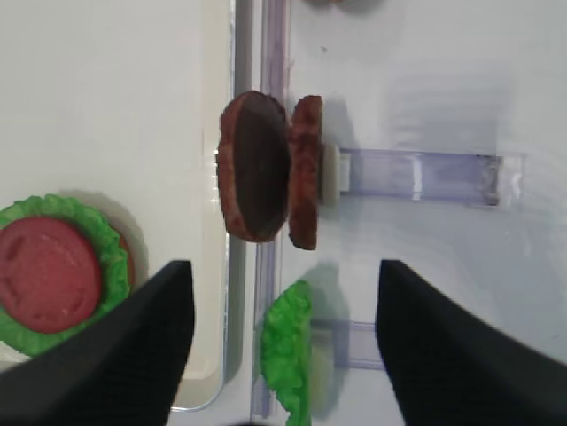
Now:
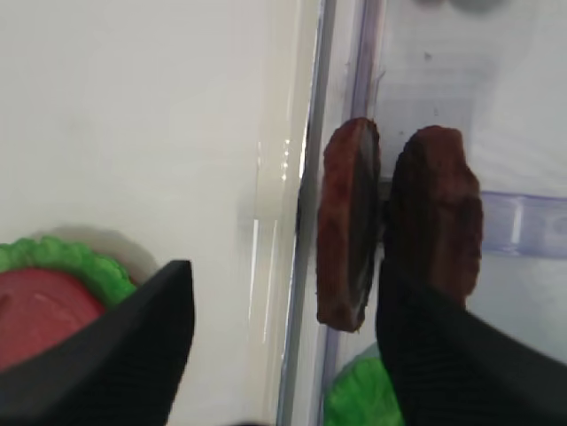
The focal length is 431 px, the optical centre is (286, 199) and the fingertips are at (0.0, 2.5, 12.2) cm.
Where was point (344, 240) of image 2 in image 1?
[231, 169]
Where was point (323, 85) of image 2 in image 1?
[245, 75]
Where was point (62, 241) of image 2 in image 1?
[60, 197]
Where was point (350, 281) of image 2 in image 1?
[240, 199]
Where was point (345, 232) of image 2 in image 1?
[231, 163]
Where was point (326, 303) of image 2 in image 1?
[227, 215]
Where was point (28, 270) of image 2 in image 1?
[36, 218]
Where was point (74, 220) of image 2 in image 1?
[71, 185]
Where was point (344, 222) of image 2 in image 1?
[229, 156]
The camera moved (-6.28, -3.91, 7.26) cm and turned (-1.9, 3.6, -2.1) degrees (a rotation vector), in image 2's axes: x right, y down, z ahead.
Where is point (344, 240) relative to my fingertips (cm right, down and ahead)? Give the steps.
Match in image 1: (231, 169)
Lens distortion: small
Corrected for the turn = (231, 169) rotated by (1.9, -3.6, 2.1) degrees = (204, 152)
Shift in x = 204 − 344 = -140 px
Pixels from centre = 204 − 286 = -82 px
Depth = (focal length × move right − pixels from centre × move ahead) ÷ shift = (431 × (-6.28) − (-82) × 7.26) ÷ (-140) = (-2706.68 − (-595.32)) ÷ (-140) = -2111.36 ÷ (-140) = 15.1 cm
Right of the camera = (x − centre x) × depth ÷ focal length = (344 − 286) × 15.1 ÷ 431 = 2.0 cm
Down from the camera = (y − centre y) × depth ÷ focal length = (240 − 199) × 15.1 ÷ 431 = 1.4 cm
Offset = (right, down, depth) − fingertips = (2.0, 1.4, 15.1) − (0.0, 2.5, 12.2) = (2.0, -1.1, 2.9) cm
Between the fingers? no
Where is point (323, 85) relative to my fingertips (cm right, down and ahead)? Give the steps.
Match in image 1: (245, 75)
Lens distortion: small
Corrected for the turn = (245, 75) rotated by (1.9, -3.6, 2.1) degrees = (222, 56)
Shift in x = 222 − 323 = -101 px
Pixels from centre = 222 − 286 = -64 px
Depth = (focal length × move right − pixels from centre × move ahead) ÷ shift = (431 × (-6.28) − (-64) × 7.26) ÷ (-101) = (-2706.68 − (-464.64)) ÷ (-101) = -2242.04 ÷ (-101) = 22.2 cm
Right of the camera = (x − centre x) × depth ÷ focal length = (323 − 286) × 22.2 ÷ 431 = 1.9 cm
Down from the camera = (y − centre y) × depth ÷ focal length = (85 − 199) × 22.2 ÷ 431 = -5.9 cm
Offset = (right, down, depth) − fingertips = (1.9, -5.9, 22.2) − (0.0, 2.5, 12.2) = (1.9, -8.4, 10.0) cm
Between the fingers? no
